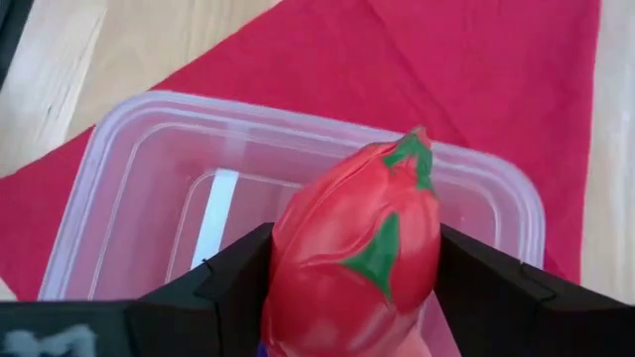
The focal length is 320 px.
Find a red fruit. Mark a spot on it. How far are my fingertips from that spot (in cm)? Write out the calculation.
Where the fingertips would meet: pixel (350, 235), depth ≈ 10.9 cm
Red fruit: pixel (358, 242), depth ≈ 7.7 cm
Ahead = object depth − fingertip depth = 7.7 − 10.9 = -3.2 cm
Right of the fingertips ≈ -0.1 cm
Down from the fingertips ≈ -0.4 cm
Total distance = √(ahead² + right² + down²) = √((-3.2)² + (-0.1)² + (-0.4)²) = 3.2 cm
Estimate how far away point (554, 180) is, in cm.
16.5
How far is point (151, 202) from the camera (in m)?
0.146
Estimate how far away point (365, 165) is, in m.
0.086
